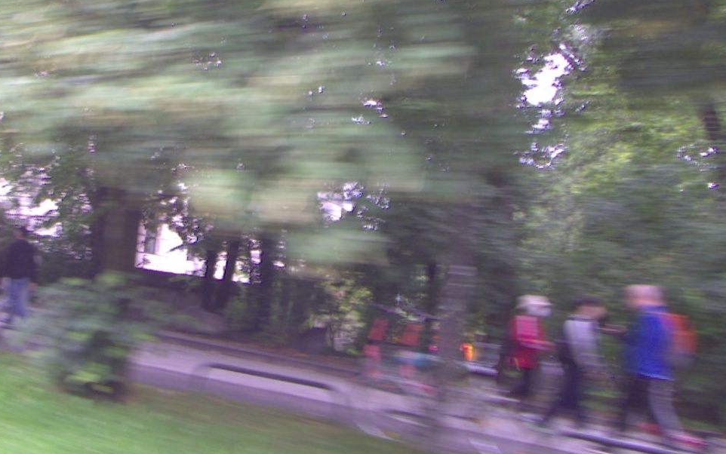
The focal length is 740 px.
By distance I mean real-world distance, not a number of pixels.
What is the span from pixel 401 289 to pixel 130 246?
23.5 feet

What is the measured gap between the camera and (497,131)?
390 cm

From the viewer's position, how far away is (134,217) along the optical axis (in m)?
6.81

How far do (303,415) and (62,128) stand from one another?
4.76 m

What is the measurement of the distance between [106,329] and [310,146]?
3.93 meters

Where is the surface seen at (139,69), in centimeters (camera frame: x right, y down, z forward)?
(-104, -70, 341)

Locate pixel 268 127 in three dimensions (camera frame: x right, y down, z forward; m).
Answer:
(-0.42, -0.42, 3.30)

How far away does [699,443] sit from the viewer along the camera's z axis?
30.0 feet

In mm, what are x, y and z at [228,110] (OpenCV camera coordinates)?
(-612, -502, 3355)

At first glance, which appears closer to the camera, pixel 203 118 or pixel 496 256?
pixel 203 118

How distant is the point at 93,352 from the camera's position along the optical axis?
638cm

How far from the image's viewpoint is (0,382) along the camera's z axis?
6.44 m

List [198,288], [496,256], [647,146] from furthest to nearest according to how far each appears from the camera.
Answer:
[198,288], [496,256], [647,146]

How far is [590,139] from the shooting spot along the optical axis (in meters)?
4.32

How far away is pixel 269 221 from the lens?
10.2 ft

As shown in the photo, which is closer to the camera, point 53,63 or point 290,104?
point 53,63

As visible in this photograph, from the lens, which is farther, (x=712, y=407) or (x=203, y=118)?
(x=712, y=407)

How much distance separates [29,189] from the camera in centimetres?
1826

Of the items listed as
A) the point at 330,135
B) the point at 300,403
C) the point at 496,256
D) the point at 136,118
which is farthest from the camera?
the point at 496,256

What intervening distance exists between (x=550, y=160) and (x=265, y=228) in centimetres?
158

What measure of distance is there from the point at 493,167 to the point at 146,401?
14.3ft

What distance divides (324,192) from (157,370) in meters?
7.30

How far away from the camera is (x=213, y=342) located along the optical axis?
13830 millimetres
